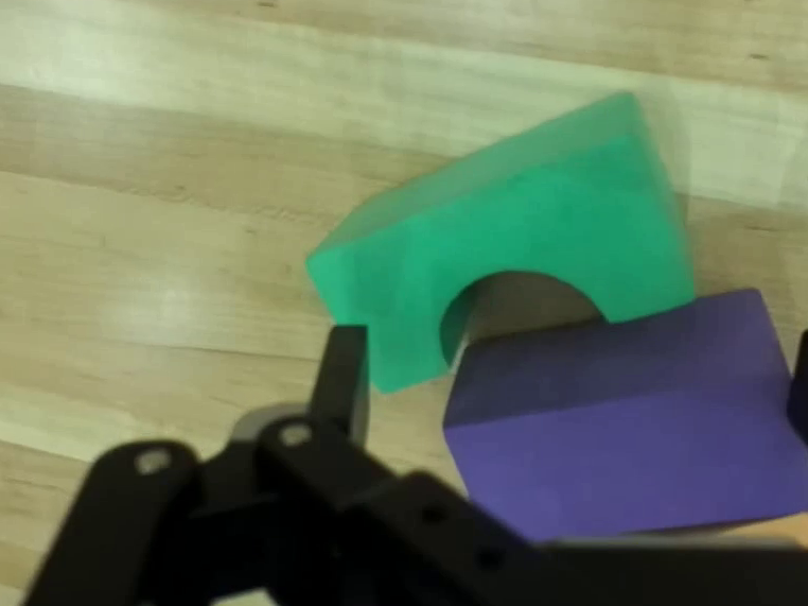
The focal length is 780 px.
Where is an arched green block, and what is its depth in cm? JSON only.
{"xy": [554, 207], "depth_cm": 15.1}
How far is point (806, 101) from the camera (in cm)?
16.7
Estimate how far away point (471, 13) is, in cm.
17.5
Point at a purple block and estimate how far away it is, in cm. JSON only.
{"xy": [620, 433], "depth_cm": 16.3}
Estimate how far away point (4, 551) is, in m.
0.302
